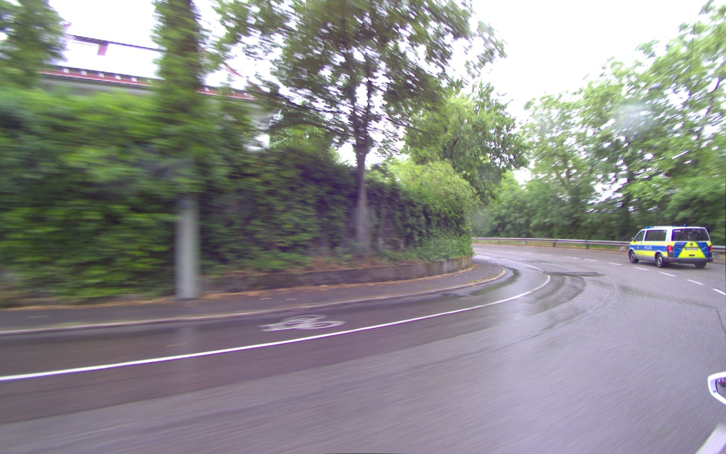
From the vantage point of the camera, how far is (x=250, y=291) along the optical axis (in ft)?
28.0

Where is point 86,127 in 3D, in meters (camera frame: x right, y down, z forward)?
(-5.05, -1.77, 6.72)

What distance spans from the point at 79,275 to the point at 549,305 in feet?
31.8

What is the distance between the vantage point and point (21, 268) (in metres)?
6.75

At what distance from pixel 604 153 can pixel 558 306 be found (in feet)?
89.8

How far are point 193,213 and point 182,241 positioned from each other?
1.03m

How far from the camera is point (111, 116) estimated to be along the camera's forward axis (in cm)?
697

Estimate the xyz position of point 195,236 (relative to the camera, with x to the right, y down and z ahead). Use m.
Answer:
(-3.81, 0.14, 8.31)

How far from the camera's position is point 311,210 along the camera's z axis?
34.7 ft

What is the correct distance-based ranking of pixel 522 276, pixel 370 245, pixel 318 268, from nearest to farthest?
pixel 318 268, pixel 370 245, pixel 522 276

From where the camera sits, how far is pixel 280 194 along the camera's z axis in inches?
392

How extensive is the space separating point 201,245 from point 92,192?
2.30 meters

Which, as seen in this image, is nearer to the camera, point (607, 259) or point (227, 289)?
point (227, 289)

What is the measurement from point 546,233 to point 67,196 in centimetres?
4271

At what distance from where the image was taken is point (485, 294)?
9.65m

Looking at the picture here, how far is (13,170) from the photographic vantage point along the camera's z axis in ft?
21.0

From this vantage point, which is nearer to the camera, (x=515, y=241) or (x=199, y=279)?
(x=199, y=279)

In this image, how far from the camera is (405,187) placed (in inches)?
542

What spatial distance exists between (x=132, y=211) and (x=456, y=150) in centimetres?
1828

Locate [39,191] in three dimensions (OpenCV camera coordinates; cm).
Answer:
(-581, -65, 662)

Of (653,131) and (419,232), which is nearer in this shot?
(419,232)

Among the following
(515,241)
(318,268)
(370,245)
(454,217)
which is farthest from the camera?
(515,241)

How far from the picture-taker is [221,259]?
9001 mm
